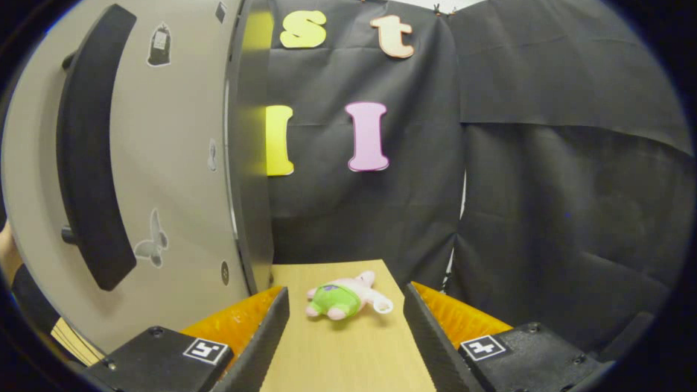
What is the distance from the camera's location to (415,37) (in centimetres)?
93.5

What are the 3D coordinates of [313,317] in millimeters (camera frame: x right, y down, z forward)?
(-97, 390, 597)

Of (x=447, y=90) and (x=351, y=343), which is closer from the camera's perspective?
(x=351, y=343)

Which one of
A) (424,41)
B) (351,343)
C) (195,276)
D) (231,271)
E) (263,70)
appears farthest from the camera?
(424,41)

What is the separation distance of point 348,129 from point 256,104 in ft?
1.600

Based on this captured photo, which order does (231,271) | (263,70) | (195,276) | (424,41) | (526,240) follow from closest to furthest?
(195,276) → (231,271) → (263,70) → (526,240) → (424,41)

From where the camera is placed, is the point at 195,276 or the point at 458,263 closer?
the point at 195,276

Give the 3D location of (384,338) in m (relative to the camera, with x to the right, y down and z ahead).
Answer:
(0.099, 0.423, 0.521)

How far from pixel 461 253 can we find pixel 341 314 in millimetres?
820

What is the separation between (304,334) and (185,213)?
0.494 meters

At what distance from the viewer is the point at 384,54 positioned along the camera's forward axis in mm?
950

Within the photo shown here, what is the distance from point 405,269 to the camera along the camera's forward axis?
3.636 feet

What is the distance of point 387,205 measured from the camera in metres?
1.036

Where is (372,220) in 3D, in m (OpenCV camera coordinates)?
(0.106, 0.123, 1.038)

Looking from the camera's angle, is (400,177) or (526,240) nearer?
(526,240)

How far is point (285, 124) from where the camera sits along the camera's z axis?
926 millimetres

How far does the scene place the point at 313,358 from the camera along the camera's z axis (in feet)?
1.486

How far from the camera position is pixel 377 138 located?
0.987m

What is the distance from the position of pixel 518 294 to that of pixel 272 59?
5.218 feet

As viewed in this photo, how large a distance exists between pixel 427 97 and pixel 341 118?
0.428 m

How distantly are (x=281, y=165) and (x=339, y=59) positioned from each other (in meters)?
0.616

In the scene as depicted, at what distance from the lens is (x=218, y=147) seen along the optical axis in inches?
13.89

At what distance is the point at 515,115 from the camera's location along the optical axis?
72.1cm
